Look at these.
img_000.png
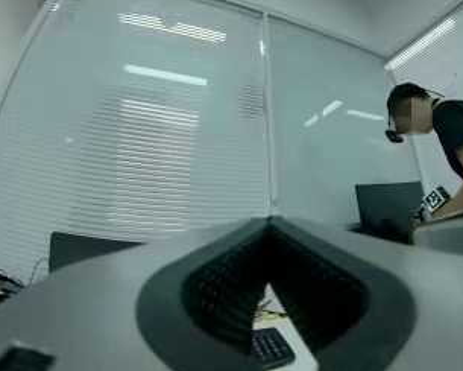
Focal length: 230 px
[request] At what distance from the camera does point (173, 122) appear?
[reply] roughly 98.5 centimeters
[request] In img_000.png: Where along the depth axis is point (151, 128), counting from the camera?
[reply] roughly 95.4 centimeters
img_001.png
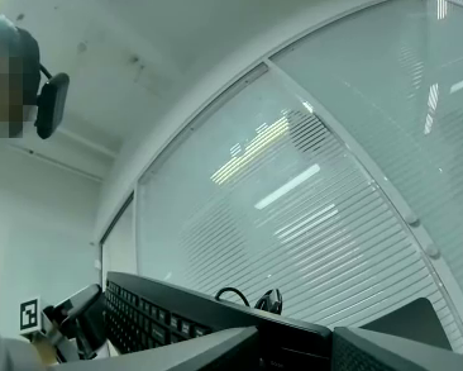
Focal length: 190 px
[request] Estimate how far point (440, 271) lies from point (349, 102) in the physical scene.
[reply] roughly 61.7 centimeters
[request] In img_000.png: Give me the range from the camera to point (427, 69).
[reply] roughly 117.5 centimeters
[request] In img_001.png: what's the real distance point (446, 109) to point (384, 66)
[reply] roughly 31.6 centimeters
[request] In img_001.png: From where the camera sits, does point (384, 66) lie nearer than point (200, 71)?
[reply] yes
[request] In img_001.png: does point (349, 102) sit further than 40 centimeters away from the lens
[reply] yes
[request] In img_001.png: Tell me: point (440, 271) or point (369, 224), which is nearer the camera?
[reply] point (440, 271)
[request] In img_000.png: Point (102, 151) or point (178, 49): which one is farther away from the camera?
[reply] point (178, 49)
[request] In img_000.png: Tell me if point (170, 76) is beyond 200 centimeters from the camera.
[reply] no
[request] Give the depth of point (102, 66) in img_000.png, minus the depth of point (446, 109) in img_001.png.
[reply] 56.0 centimeters
